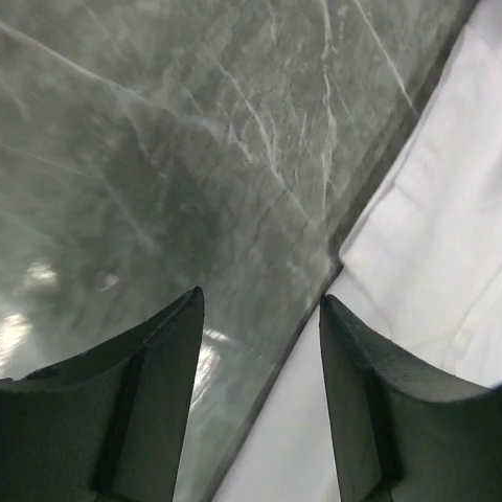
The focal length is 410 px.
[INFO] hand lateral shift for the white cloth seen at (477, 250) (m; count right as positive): 0.137
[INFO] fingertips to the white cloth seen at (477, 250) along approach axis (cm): 9.3
